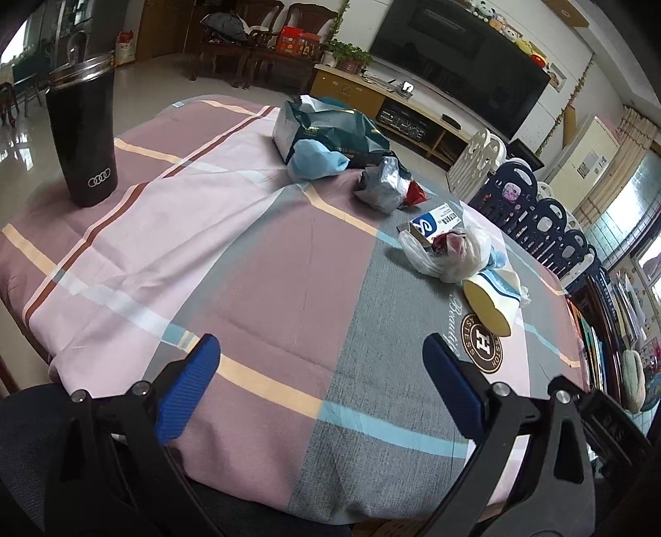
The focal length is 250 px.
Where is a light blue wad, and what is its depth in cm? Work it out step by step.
Position in the image: (315, 163)
Edges: (292, 154), (340, 173)
Span in the image = sqrt((340 - 292)^2 + (173 - 154)^2) = 52 px
Actual span ≈ 5.9 cm
Depth = focal length * actual span / span in the image = 250 * 5.9 / 52 = 28.4 cm
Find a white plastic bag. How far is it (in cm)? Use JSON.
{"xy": [450, 253], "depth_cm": 25.6}
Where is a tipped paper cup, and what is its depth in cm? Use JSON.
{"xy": [491, 297], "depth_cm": 25.2}
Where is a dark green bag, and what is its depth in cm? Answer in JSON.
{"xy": [330, 125], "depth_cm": 30.6}
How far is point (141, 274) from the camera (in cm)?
15.1
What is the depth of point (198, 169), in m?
0.27
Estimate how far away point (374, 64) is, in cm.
184.4
